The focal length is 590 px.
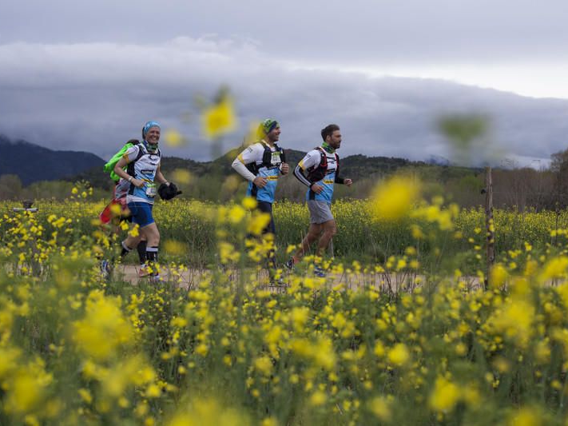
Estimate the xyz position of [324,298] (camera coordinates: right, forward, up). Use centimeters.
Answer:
(29, 420, -61)

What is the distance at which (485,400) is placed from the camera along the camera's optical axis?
2525mm

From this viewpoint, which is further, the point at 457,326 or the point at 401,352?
the point at 457,326

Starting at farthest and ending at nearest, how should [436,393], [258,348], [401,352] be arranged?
[258,348] > [401,352] > [436,393]

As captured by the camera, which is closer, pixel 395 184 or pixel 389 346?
pixel 395 184

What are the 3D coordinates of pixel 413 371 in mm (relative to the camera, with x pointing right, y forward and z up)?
(712, 3210, -870)

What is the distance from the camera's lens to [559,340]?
10.2 feet

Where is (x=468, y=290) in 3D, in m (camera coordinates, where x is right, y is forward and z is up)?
(1.36, 4.31, -0.57)

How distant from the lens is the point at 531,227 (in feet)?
40.6

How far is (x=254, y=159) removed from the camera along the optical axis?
23.4 ft

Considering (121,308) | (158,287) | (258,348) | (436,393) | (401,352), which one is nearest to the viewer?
(436,393)

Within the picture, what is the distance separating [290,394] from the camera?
3.06 metres

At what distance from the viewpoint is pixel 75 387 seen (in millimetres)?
2717

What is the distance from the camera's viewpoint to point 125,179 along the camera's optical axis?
22.9 feet

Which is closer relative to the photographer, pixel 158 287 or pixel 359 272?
pixel 359 272

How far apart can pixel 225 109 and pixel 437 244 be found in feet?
5.45

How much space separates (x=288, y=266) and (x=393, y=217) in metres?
5.01

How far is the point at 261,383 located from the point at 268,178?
165 inches

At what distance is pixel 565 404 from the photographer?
3.29 meters

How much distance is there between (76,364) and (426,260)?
5463mm

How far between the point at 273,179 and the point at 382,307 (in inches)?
133

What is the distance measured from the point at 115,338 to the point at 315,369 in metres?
0.91

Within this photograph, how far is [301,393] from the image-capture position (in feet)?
10.7
